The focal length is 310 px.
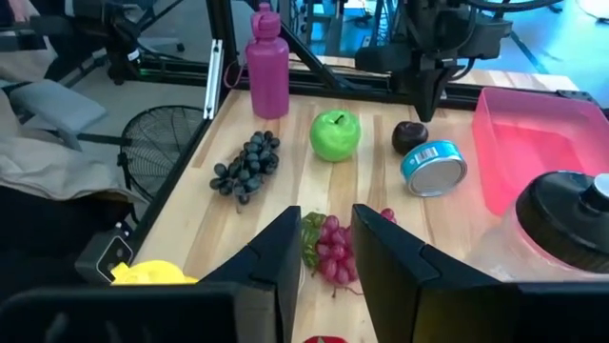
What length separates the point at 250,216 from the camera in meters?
0.432

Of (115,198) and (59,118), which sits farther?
(115,198)

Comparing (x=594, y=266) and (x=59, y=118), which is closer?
(x=594, y=266)

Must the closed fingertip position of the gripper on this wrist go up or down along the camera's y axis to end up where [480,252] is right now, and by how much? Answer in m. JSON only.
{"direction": "down", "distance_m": 0.052}

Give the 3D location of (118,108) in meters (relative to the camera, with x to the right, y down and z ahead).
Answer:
(-1.211, -0.400, 2.025)

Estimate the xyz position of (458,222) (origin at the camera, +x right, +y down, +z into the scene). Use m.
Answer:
(0.217, 0.074, 0.430)

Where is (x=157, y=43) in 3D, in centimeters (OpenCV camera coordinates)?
(-122.2, -105.6, 259.1)

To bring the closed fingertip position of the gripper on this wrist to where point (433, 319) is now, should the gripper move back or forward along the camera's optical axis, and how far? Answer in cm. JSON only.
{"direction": "back", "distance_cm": 5.4}

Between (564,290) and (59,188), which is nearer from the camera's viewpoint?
(564,290)

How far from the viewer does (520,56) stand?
270.7 cm

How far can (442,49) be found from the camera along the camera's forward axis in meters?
0.340

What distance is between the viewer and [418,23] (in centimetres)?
34.8

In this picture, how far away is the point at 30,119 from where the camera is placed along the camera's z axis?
2.215ft

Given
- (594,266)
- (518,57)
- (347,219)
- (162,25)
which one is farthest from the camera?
(162,25)

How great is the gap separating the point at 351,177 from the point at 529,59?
120.50 inches

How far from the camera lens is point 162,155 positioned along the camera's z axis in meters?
1.171

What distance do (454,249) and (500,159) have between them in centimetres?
14.2

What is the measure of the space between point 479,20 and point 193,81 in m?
0.563

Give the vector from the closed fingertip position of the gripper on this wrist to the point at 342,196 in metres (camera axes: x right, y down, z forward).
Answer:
(0.047, 0.022, 0.351)

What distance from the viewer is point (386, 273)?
0.246 feet

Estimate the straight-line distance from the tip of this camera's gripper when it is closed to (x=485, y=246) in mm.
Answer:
203

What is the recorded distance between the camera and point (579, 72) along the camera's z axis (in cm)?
250.9

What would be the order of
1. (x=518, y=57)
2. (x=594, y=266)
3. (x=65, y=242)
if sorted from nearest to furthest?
(x=594, y=266)
(x=65, y=242)
(x=518, y=57)

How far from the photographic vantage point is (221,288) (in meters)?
0.036

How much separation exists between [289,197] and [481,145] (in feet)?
1.070

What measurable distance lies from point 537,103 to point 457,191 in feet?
0.855

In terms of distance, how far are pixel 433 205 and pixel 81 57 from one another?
272.2cm
